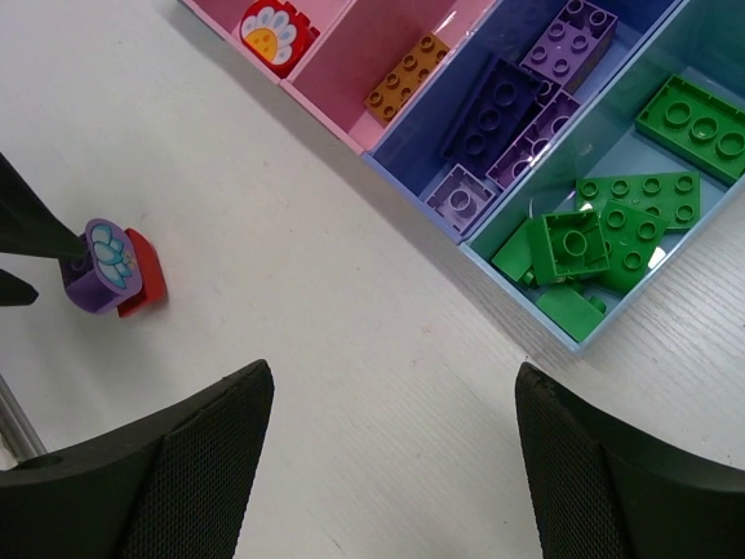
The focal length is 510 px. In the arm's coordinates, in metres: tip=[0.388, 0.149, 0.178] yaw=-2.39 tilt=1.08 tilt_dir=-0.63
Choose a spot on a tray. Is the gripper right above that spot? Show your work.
Tray: at (520, 296)
Spot straight below the gripper: (493, 387)
Offset right in the picture: about 0.027 m
Offset up in the picture: about 0.039 m
Picture right, in the arm's axes = (cos(yaw), sin(yaw)) = (cos(-2.39), sin(-2.39)) = (-0.731, -0.683)
Picture up, in the arm's axes = (-sin(yaw), cos(yaw)) = (0.683, -0.731)
Move = offset right * picture right + offset up * picture up = 0.027 * (-0.731, -0.683) + 0.039 * (0.683, -0.731) = (0.007, -0.047) m
Target = tip + move = (0.388, 0.149) + (0.007, -0.047) = (0.395, 0.102) m
Length of the move = sqrt(0.007^2 + (-0.047)^2) = 0.048 m
Lined up (within 0.02 m)? 0.048 >= 0.02, so no
